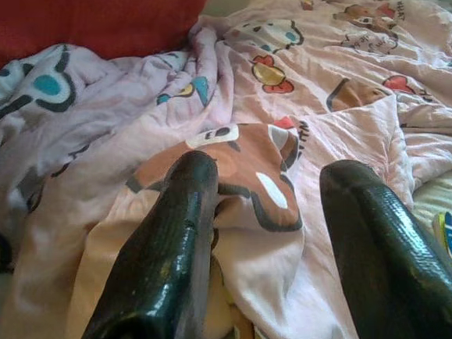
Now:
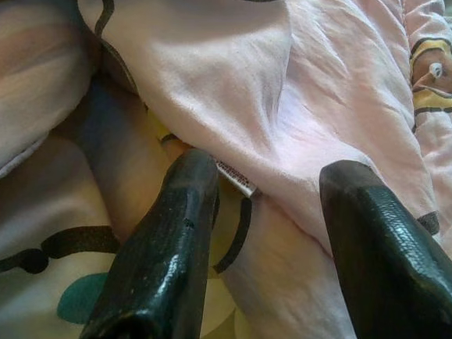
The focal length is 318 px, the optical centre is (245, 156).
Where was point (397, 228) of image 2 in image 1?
on the gripper
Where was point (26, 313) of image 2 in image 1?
out of view
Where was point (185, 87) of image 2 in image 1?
[247, 285]
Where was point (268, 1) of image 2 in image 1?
[291, 232]
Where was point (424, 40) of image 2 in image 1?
hidden
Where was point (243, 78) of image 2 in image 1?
[274, 277]
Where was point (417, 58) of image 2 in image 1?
hidden
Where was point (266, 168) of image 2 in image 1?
[280, 332]
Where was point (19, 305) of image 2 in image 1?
out of view
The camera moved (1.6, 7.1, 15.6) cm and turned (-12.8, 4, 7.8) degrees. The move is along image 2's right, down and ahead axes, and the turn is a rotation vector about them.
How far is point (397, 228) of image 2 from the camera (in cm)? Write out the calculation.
Same point in image 1: it moves with the camera, so can't triangulate
Depth ≈ 6.4 cm
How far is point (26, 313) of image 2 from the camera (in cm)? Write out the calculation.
Same point in image 1: out of view, so can't triangulate
Depth ≈ 11.6 cm
